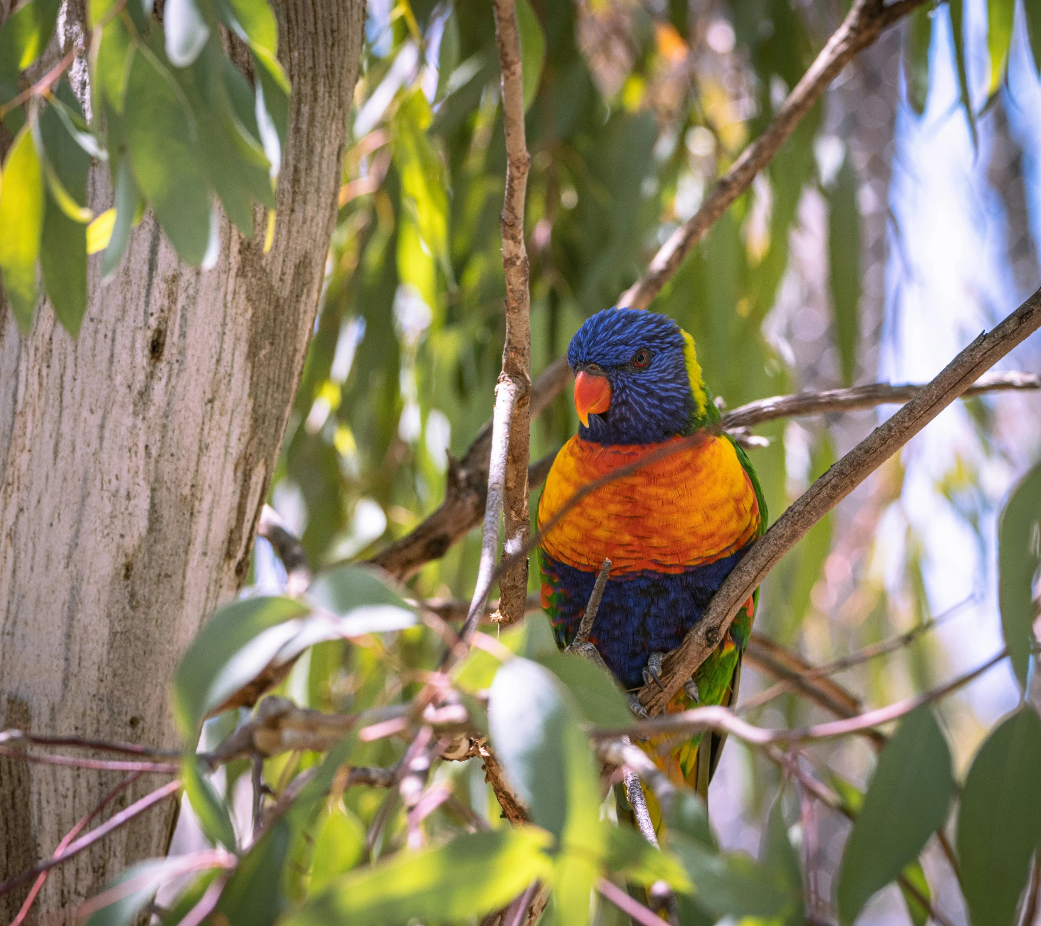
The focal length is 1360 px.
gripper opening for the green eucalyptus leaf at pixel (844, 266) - 0.017 m
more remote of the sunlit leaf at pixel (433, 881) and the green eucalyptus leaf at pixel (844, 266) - The green eucalyptus leaf
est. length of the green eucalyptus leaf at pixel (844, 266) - 0.130 m
